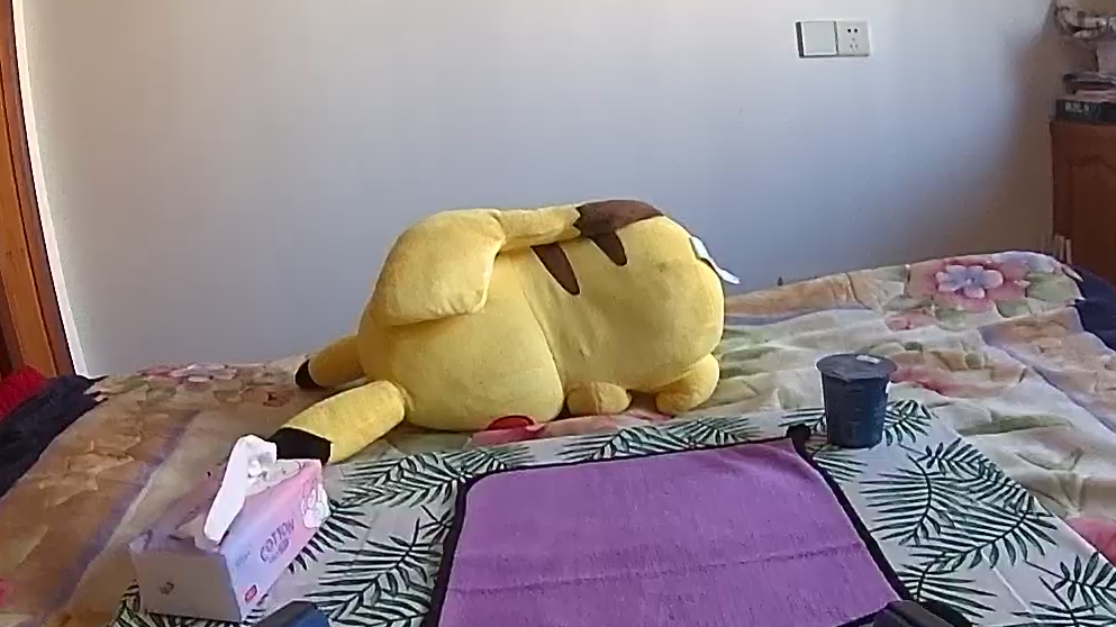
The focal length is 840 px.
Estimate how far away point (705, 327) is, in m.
0.863
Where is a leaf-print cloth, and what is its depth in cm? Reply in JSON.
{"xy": [971, 526], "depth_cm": 54.9}
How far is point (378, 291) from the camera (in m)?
0.804
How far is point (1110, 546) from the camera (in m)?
0.529
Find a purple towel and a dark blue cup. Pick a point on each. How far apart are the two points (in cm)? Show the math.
Purple towel: at (656, 548), depth ≈ 56.1 cm
Dark blue cup: at (853, 402), depth ≈ 67.9 cm
Difference in the image plane ≈ 19.9 cm
Depth difference = 67.9 − 56.1 = 11.8 cm
Distance = √(difference in the image plane² + depth difference²) = √(19.9² + 11.8²) = 23.1 cm
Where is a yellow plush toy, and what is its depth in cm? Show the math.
Position in the image: (544, 324)
Edges: (490, 209), (517, 416)
Size in the image = √((517 − 490)² + (416 − 209)²) = 209 px
Physical size ≈ 22.0 cm
Depth = focal length × physical size / size in the image = 840 × 22.0 / 209 = 88.4 cm
